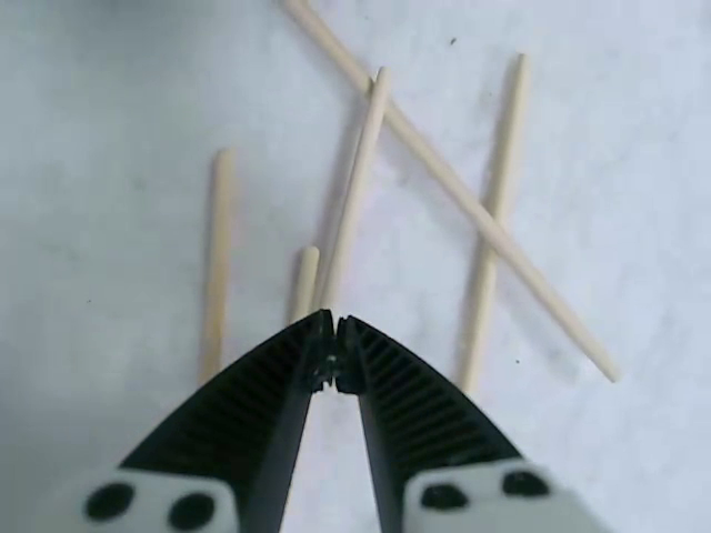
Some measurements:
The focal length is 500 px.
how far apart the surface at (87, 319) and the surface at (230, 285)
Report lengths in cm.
4.7 cm
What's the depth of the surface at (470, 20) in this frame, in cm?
16.5 cm
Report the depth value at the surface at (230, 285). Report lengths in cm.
16.3 cm
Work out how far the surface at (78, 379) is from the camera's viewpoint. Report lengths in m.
0.162 m
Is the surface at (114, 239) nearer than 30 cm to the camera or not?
yes
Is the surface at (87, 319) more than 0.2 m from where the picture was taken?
no
